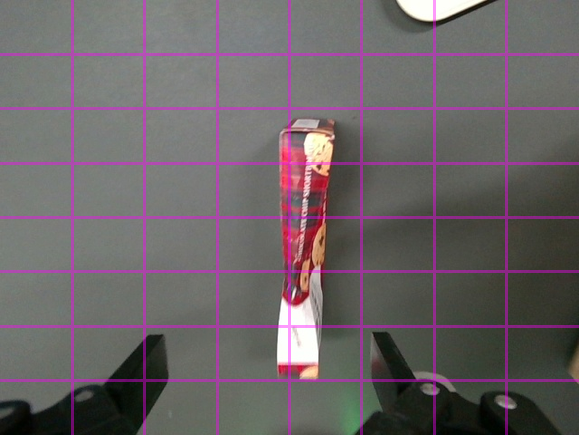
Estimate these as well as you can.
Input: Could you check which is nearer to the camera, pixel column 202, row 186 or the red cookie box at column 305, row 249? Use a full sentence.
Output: From the camera's viewpoint, the closer of pixel column 202, row 186 and the red cookie box at column 305, row 249 is the red cookie box at column 305, row 249.
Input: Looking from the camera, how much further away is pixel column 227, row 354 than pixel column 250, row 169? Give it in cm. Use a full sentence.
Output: The front-to-back separation from pixel column 250, row 169 back to pixel column 227, row 354 is 8.3 cm.
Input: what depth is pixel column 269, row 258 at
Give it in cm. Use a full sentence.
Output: From the viewpoint of this photo, pixel column 269, row 258 is 38.4 cm away.
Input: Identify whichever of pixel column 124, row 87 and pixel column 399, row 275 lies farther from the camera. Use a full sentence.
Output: As for pixel column 124, row 87 and pixel column 399, row 275, the farther away is pixel column 399, row 275.
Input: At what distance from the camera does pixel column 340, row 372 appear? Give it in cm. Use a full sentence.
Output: The z-distance from the camera to pixel column 340, row 372 is 43.7 cm.
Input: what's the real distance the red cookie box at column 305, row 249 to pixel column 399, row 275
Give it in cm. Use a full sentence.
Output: The direct distance between the red cookie box at column 305, row 249 and pixel column 399, row 275 works out to 15.4 cm.
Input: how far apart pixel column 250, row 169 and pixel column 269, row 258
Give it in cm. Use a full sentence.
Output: Between pixel column 250, row 169 and pixel column 269, row 258, the distance is 9.9 cm.
